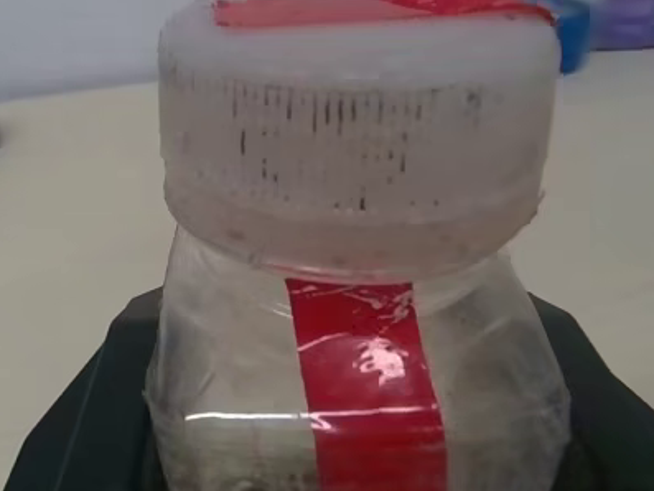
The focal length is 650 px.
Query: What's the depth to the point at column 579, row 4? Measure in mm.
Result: 559 millimetres
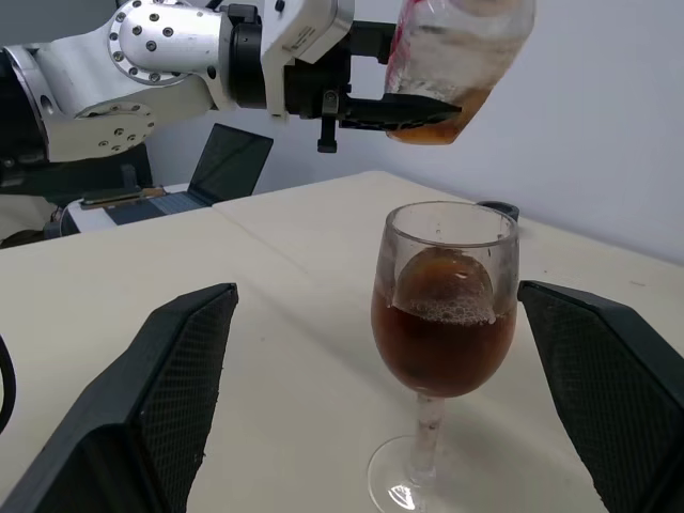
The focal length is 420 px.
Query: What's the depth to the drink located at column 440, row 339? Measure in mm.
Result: 173 millimetres
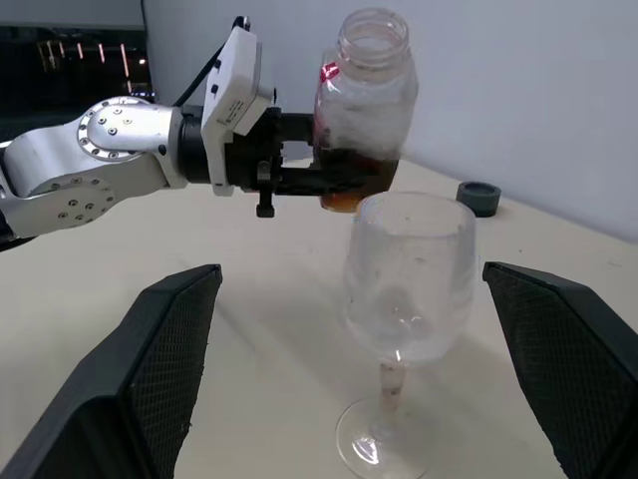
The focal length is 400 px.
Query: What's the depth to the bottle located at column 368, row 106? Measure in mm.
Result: 226 millimetres
